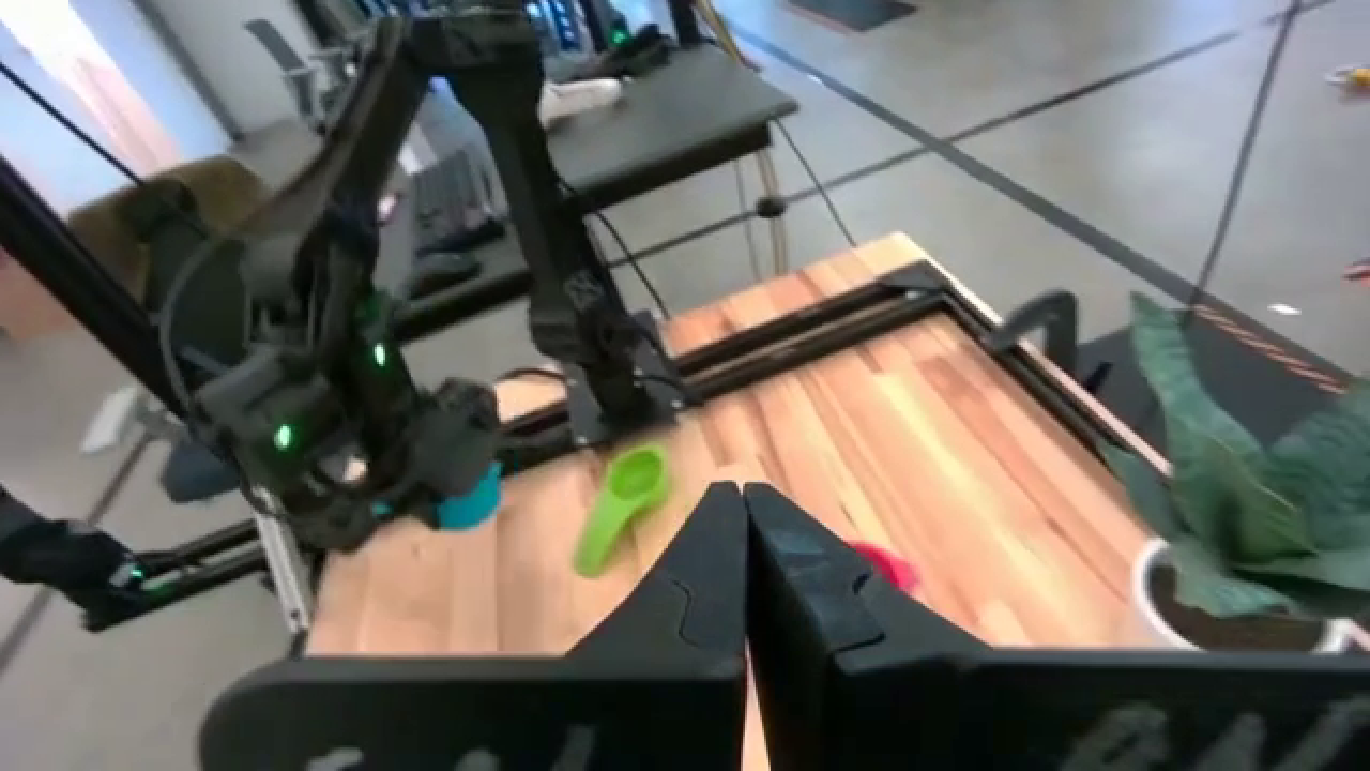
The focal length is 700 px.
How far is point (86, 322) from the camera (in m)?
0.561
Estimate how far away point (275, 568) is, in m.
0.691
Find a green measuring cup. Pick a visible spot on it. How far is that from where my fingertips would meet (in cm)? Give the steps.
Where the fingertips would meet: pixel (746, 509), depth ≈ 10.9 cm
Green measuring cup: pixel (634, 489), depth ≈ 66.4 cm
Ahead = object depth - fingertip depth = 66.4 - 10.9 = 55.5 cm
Right of the fingertips ≈ -5.3 cm
Down from the fingertips ≈ 7.6 cm
Distance = √(ahead² + right² + down²) = √(55.5² + (-5.3)² + 7.6²) = 56.3 cm
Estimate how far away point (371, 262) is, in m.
0.454
